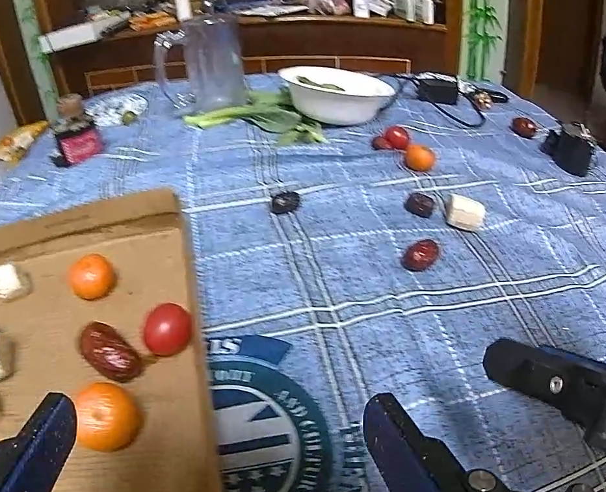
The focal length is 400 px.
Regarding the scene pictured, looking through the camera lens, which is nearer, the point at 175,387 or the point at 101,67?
the point at 175,387

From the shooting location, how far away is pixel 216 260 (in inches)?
11.74

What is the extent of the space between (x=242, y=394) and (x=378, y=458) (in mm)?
126

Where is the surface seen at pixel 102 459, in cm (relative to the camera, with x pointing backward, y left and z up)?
(-16.7, 10.1, -11.2)

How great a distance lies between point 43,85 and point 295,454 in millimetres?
1616

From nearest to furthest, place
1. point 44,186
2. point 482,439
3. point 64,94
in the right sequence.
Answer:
point 482,439
point 44,186
point 64,94

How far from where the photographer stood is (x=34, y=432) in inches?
2.83

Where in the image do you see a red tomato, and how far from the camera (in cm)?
[168,328], 21.4 cm

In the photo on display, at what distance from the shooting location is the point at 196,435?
186mm

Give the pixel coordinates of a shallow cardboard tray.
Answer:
(197,372)

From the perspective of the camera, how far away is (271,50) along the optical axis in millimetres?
972

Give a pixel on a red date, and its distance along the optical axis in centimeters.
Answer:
[110,351], 19.9 centimeters

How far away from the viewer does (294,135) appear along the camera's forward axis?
0.454 meters

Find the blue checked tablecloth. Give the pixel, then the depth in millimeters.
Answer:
[515,317], 262 millimeters

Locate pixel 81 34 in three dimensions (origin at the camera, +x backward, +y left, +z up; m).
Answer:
(-0.927, 0.606, 0.651)

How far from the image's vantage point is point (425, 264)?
0.292 meters

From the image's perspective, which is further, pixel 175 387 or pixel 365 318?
pixel 365 318

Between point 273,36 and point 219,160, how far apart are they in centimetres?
69.8

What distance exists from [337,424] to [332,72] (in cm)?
50.4

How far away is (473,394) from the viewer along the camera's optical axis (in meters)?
0.213

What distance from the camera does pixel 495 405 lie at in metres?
0.206
